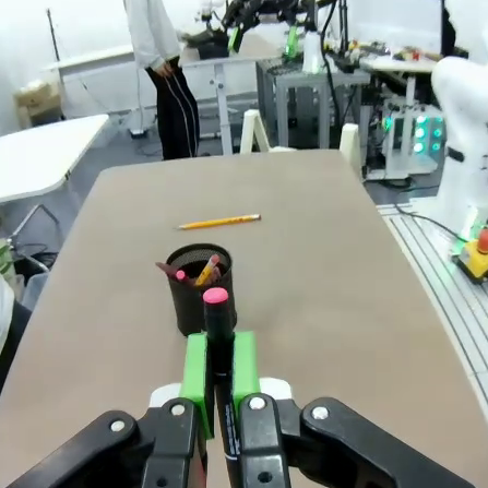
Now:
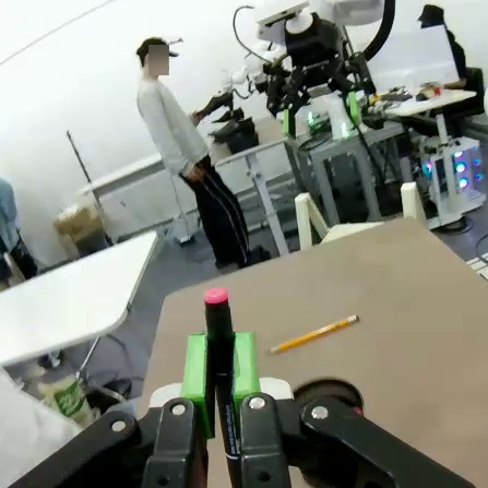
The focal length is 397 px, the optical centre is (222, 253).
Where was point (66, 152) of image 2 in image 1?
[42, 28]
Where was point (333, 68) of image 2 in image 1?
[286, 4]
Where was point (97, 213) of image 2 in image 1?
[58, 91]
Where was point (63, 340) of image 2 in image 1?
[3, 196]
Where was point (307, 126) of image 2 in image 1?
[281, 52]
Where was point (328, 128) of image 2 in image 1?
[300, 59]
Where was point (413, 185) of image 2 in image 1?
[354, 127]
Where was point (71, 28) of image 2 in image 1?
out of view
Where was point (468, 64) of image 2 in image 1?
[457, 44]
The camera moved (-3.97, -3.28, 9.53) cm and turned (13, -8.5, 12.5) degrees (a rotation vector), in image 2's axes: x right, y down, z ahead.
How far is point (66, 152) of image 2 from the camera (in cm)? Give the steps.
In image 1: (42, 28)
Lens distortion: too large to triangulate
Depth ≈ 394.4 cm
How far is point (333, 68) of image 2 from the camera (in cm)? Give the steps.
In image 1: (286, 4)
Lens distortion: too large to triangulate
Depth ≈ 48.0 cm
